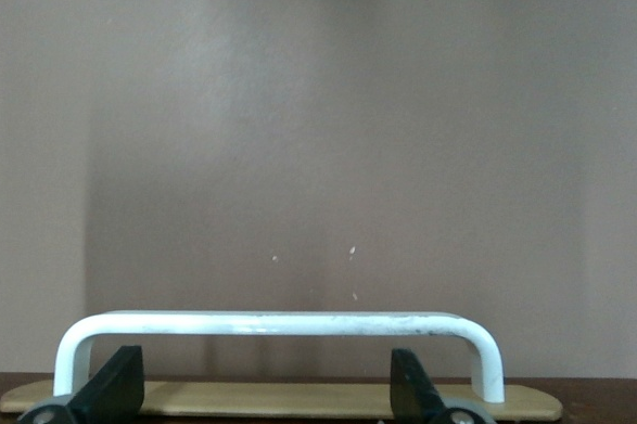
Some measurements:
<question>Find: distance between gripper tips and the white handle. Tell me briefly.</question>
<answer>1.5 inches away.</answer>
